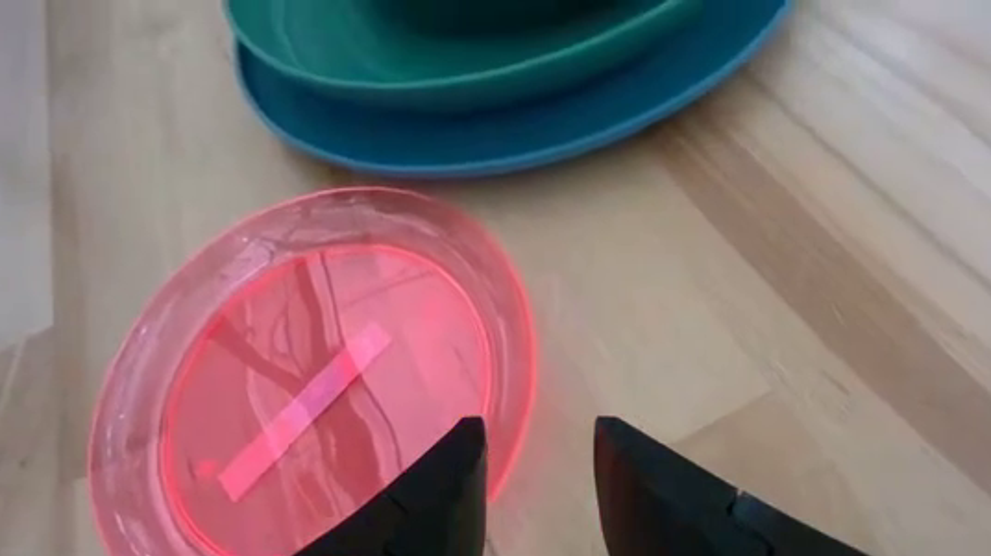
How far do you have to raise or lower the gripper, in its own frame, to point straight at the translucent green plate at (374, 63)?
Go 0.075 metres up.
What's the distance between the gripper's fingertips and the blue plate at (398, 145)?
It measures 0.158 metres.
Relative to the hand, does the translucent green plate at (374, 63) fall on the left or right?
The answer is left.
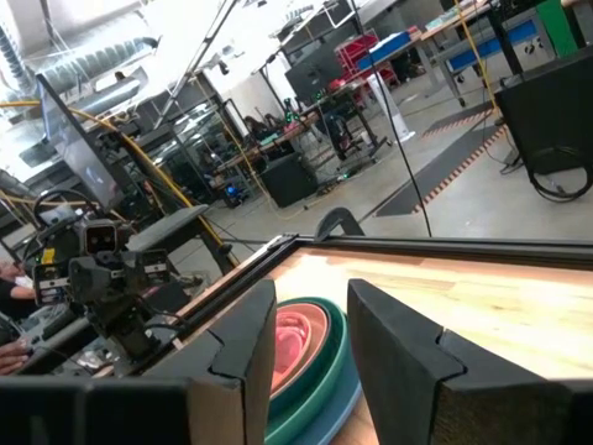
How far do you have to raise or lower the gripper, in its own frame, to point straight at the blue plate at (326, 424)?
Go 0.213 metres down.
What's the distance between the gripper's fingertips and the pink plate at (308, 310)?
It measures 0.388 metres.
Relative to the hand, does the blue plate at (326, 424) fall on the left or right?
The answer is right.
